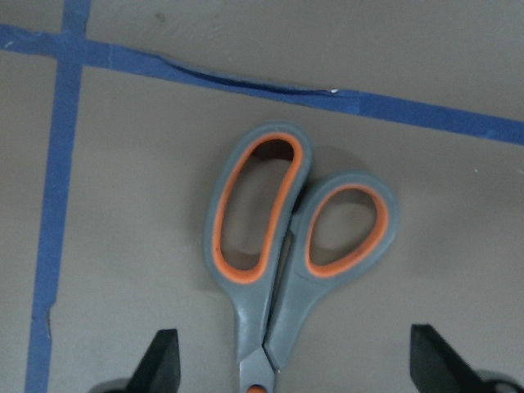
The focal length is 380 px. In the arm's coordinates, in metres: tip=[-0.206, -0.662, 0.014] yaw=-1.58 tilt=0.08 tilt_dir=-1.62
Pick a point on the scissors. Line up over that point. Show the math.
Scissors: pixel (268, 329)
Spot straight below the gripper: (290, 331)
Error right in the picture ≈ -0.010 m
Error up in the picture ≈ 0.000 m
Picture right, in the arm's axes = (cos(yaw), sin(yaw)) = (cos(-1.58), sin(-1.58)) = (-0.009, -1.000)
Picture up, in the arm's axes = (-sin(yaw), cos(yaw)) = (1.000, -0.009)
Move = error right × picture right + error up × picture up = -0.010 × (-0.009, -1.000) + 0.000 × (1.000, -0.009) = (0.000, 0.010) m
Goal = tip + move = (-0.206, -0.662) + (0.000, 0.010) = (-0.206, -0.652) m
Length of the move = √(0.000² + 0.010²) = 0.010 m
Lined up to begin with (within 0.02 m)? 0.010 < 0.02, so yes
